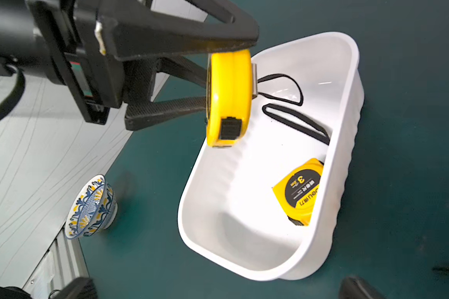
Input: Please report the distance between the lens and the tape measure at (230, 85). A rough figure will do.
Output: 140 millimeters
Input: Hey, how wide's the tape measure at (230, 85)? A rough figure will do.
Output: 25 millimeters
